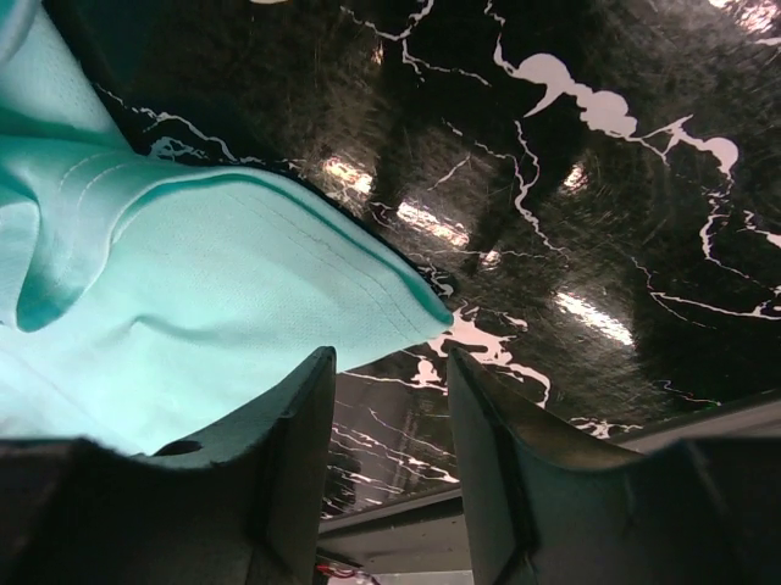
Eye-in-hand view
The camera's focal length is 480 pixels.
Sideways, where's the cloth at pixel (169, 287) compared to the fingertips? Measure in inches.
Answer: Around 3.3 inches left.
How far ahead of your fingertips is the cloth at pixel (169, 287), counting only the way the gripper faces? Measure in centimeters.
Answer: The cloth at pixel (169, 287): 3.7 centimeters.
